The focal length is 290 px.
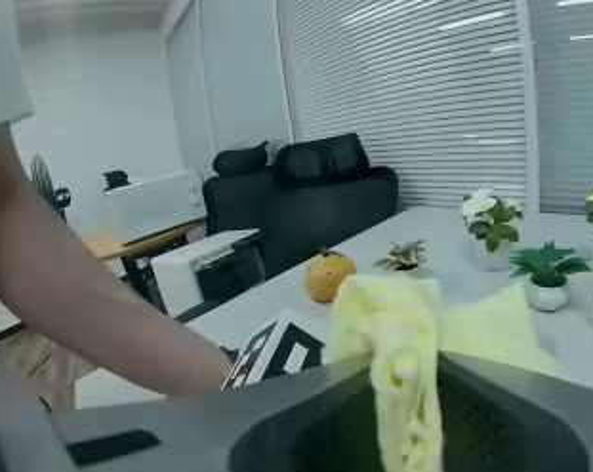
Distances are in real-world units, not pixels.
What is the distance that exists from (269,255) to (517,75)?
1.048 meters

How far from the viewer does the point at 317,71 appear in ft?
3.774

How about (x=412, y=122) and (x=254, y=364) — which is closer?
(x=254, y=364)

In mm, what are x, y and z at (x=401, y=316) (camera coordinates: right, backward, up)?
(36, -98, -30)

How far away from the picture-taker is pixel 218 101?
203.2cm

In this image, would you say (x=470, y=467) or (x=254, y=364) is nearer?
(x=470, y=467)

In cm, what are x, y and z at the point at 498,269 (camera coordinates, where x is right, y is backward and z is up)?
(34.6, -41.9, -6.8)

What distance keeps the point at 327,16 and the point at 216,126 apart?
1.344 meters

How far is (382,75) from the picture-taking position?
890 millimetres

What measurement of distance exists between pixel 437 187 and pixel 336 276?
0.578 meters

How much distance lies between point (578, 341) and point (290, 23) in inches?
60.79

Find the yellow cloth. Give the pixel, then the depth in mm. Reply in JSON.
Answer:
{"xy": [397, 391], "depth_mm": 92}

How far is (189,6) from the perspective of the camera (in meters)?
2.122

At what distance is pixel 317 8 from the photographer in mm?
1031

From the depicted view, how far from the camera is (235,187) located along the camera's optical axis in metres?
1.506

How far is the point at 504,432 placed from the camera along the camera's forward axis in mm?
56

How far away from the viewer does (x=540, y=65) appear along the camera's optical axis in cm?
47.2

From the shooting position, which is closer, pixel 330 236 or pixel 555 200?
pixel 555 200
